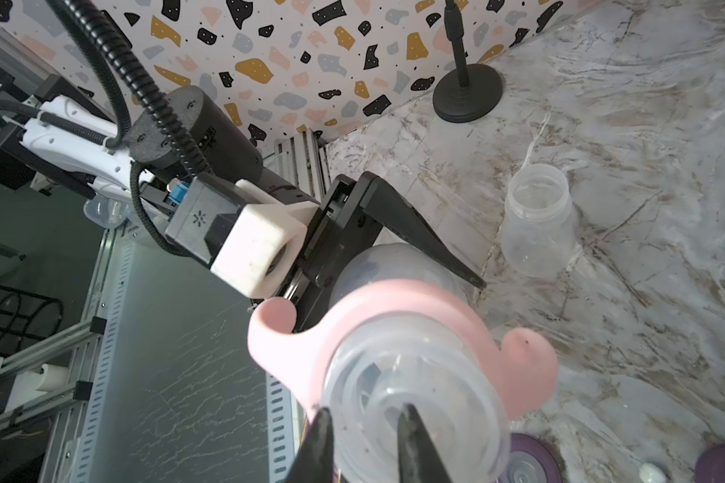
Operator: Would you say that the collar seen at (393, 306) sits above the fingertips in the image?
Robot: Yes.
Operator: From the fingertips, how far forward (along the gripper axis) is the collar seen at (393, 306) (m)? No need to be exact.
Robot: 0.03 m.
